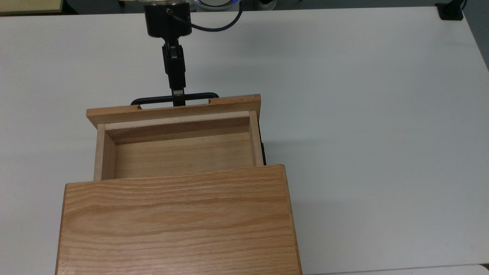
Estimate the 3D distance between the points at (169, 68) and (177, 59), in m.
0.020
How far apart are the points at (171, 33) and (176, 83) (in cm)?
8.0
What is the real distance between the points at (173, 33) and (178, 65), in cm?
5.3
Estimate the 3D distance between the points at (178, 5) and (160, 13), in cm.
6.1
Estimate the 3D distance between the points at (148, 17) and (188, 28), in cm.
6.5
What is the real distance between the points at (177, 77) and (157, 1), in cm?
14.7
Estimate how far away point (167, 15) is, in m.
0.539
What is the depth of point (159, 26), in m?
0.546
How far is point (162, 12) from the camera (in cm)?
53.6
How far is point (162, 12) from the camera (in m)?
0.536
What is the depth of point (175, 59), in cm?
54.0
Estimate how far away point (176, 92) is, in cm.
59.7
